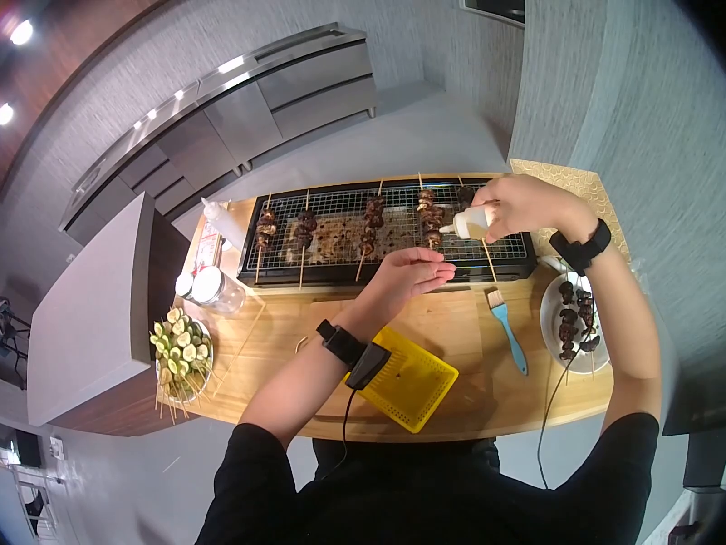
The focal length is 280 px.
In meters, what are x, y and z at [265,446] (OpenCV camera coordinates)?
(-0.127, 0.230, 0.302)

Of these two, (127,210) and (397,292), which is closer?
(397,292)

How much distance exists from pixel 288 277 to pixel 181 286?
0.31m

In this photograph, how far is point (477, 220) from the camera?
0.39 metres

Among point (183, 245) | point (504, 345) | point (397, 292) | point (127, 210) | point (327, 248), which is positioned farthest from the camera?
point (183, 245)

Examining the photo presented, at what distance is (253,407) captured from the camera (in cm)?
32.9

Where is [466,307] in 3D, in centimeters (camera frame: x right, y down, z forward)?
(19.3, 6.3, 49.1)

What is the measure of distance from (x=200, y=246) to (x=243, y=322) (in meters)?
0.30

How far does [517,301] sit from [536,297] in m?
0.04

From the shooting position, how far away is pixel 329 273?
55.1cm

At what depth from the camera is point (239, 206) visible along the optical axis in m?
0.76

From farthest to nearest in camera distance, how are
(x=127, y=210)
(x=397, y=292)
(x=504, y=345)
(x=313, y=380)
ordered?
(x=127, y=210)
(x=504, y=345)
(x=397, y=292)
(x=313, y=380)

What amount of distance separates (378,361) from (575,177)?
700mm

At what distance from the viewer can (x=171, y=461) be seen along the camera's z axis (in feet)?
3.54

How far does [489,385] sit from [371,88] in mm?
2162

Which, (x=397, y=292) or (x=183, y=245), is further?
(x=183, y=245)

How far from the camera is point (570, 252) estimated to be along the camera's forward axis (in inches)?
11.06

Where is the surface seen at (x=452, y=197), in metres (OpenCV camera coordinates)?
(0.187, -0.157, 0.548)

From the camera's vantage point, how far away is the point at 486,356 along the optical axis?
445 mm

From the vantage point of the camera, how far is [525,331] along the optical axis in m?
0.46

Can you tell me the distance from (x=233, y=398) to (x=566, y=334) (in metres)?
0.67

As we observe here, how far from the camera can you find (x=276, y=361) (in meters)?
0.53

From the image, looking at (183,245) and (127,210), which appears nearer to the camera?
(127,210)
